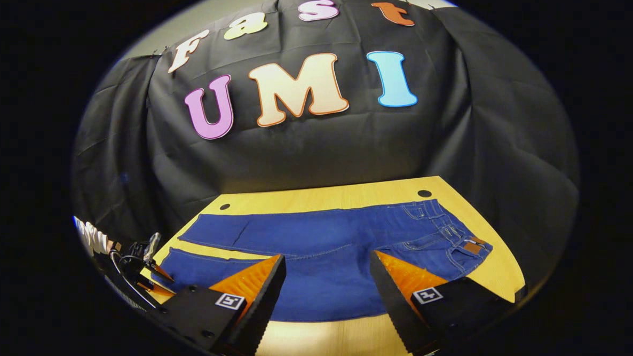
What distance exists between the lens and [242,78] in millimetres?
531

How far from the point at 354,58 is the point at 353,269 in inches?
28.98

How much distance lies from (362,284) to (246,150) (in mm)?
678

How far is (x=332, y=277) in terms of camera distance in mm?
305

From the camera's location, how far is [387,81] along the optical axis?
0.499 metres

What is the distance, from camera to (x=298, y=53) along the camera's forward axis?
47.4 centimetres

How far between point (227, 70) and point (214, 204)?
708 mm

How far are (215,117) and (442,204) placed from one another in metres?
0.938

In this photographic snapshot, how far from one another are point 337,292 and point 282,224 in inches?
12.03

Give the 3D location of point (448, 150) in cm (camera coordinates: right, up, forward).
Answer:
(58.0, 14.5, 58.6)

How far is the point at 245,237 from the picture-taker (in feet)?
1.607

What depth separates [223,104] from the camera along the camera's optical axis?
57.6 centimetres

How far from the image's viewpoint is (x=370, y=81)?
51.3 cm

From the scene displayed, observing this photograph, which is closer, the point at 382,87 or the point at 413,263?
the point at 413,263

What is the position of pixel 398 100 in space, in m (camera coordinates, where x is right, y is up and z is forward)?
(0.305, 0.334, 0.531)

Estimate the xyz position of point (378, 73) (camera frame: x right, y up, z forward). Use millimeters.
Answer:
(218, 436, 491)

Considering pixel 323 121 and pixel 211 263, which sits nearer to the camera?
pixel 211 263

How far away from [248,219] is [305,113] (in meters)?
0.487

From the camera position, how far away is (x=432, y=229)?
13.76 inches

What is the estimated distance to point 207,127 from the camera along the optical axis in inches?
24.49
